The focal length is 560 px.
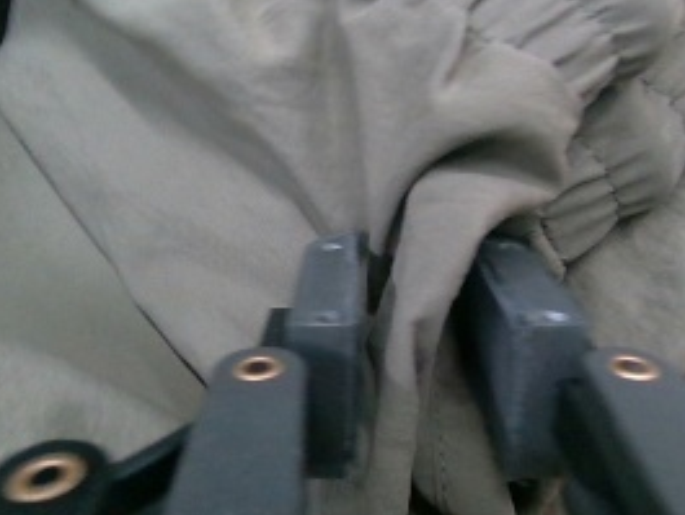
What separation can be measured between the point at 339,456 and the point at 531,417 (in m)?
0.03

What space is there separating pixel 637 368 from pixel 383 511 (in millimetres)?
41

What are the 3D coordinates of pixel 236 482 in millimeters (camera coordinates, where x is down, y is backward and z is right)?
(21, -53, -10)

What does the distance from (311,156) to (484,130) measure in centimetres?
3.8

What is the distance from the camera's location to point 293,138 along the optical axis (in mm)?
113

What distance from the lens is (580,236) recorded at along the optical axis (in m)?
0.10

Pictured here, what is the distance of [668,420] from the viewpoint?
0.194 feet

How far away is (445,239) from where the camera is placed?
0.288ft

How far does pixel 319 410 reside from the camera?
0.08 metres

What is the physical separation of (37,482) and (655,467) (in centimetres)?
6.3

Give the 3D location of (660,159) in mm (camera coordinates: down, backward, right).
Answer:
(-18, -99, 58)

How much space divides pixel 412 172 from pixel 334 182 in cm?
2.1

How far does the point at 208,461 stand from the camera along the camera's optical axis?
0.06m

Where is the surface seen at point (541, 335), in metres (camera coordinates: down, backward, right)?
(0.010, -0.072, 0.026)

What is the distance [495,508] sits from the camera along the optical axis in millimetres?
84

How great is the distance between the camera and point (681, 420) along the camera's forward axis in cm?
5.9

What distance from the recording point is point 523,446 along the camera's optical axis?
7.7cm
